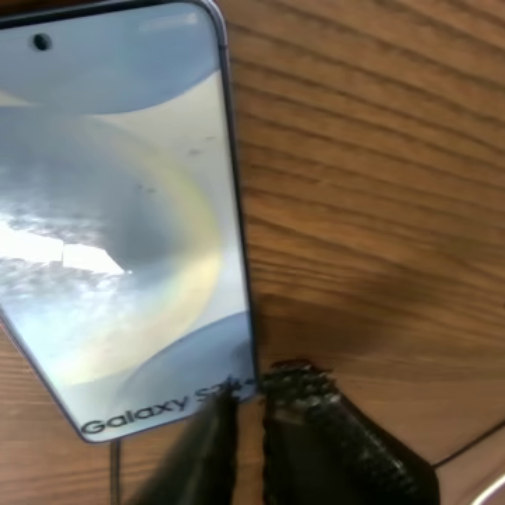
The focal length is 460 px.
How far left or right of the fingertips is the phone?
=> Left 43 mm
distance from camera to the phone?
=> About 99 mm
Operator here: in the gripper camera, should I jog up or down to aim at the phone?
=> Up
